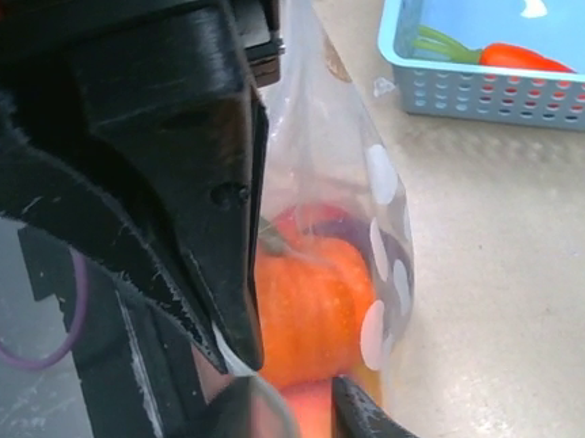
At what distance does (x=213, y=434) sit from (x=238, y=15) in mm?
85

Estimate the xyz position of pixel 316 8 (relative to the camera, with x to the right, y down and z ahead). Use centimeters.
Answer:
(2.1, -17.8, 50.6)

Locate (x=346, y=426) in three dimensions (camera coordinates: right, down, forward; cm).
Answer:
(1.0, 3.8, 10.7)

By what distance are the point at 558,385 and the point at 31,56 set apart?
1.256 ft

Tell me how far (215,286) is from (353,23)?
0.401m

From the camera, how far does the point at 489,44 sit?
0.458m

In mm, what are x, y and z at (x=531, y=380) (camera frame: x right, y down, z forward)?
(157, 106, 380)

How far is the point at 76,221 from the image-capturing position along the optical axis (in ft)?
0.381

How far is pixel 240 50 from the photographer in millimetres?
89

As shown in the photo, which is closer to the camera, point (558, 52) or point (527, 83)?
point (527, 83)

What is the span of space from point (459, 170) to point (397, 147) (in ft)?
0.164

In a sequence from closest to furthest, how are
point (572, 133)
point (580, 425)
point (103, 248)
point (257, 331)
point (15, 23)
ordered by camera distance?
point (15, 23) < point (103, 248) < point (257, 331) < point (580, 425) < point (572, 133)

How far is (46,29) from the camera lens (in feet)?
0.268

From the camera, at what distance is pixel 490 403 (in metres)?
0.380

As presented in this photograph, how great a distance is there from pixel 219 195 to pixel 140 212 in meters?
0.017

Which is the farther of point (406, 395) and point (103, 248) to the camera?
point (406, 395)

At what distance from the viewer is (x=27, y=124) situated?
3.43 inches

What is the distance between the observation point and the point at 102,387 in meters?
0.429

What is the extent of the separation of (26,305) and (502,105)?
0.388 m

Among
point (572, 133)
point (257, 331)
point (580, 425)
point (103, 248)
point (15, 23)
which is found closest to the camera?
point (15, 23)

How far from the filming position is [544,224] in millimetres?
411

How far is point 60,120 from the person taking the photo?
3.75 inches

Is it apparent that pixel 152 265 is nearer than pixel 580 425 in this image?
Yes
